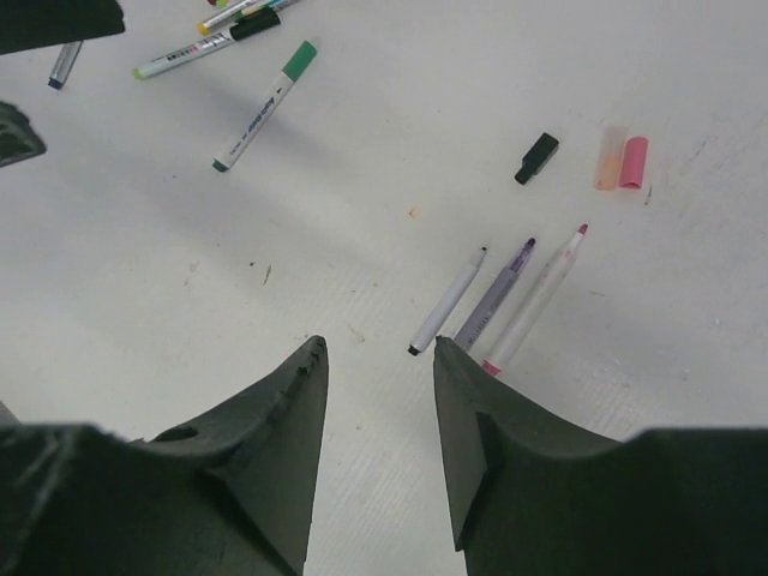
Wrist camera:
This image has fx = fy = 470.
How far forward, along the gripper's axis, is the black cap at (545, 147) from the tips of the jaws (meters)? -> Approx. 0.18 meters
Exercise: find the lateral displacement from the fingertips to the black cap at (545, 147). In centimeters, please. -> Right 10 centimeters
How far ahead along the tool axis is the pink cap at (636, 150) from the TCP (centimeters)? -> Approx. 17 centimeters
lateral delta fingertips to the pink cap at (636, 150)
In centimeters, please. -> Right 16 centimeters
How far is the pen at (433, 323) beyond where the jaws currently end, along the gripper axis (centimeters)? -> Approx. 10 centimeters
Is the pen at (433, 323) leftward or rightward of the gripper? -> Right
